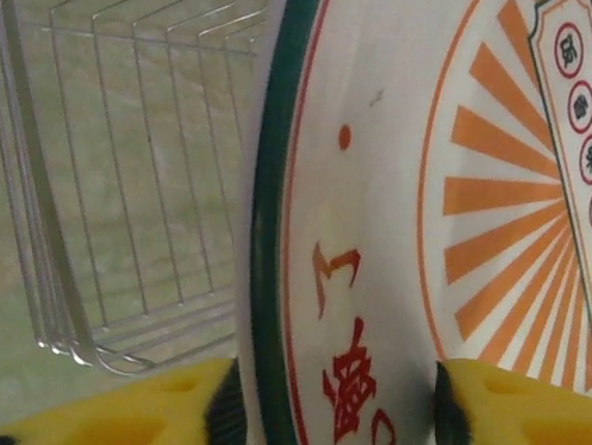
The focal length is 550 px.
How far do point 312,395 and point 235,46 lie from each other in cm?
48.0

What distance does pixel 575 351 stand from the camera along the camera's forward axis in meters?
0.127

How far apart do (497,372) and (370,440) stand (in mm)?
22

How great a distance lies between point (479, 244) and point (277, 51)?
0.060m

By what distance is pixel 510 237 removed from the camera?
108 millimetres

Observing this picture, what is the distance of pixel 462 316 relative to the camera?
0.333ft

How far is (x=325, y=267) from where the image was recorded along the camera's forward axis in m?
0.074

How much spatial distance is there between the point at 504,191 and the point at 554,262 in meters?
0.026

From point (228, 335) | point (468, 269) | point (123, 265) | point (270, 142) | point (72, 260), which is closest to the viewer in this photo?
point (270, 142)

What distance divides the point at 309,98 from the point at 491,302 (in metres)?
0.064

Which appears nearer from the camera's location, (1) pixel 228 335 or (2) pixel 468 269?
(2) pixel 468 269

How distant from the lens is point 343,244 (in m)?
0.076

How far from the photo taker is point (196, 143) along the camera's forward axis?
0.462 meters

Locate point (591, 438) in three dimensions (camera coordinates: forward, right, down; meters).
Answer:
(0.067, 0.037, 0.027)

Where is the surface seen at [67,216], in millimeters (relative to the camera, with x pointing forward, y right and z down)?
(373, -150, -5)

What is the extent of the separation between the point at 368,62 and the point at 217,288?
39.6cm

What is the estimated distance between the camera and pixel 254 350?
6.6cm

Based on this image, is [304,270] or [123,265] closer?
[304,270]

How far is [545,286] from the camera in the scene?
11.7cm

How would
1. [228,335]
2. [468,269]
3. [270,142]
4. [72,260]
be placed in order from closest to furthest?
[270,142], [468,269], [72,260], [228,335]

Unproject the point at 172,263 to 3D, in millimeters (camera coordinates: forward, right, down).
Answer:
(427, -92, 30)

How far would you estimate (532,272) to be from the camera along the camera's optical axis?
4.50 inches

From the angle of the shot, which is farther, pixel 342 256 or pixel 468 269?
pixel 468 269
